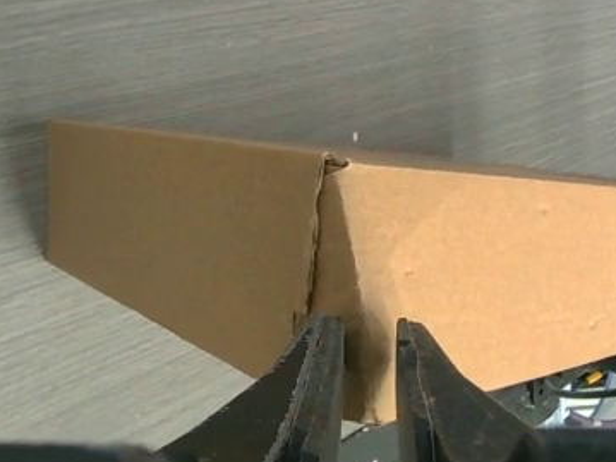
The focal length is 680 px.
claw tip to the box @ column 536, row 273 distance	7.5 centimeters.
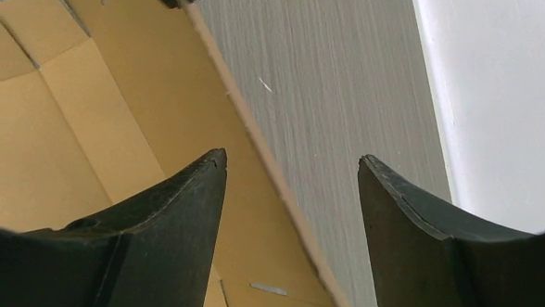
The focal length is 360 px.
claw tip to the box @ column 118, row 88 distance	28.2 centimeters.
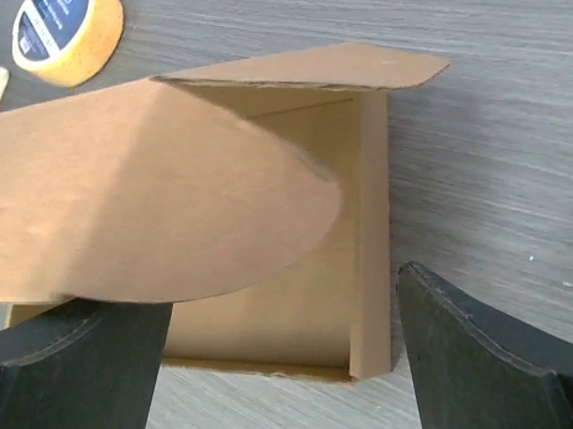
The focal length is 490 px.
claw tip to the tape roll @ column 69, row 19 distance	39.4 centimeters.
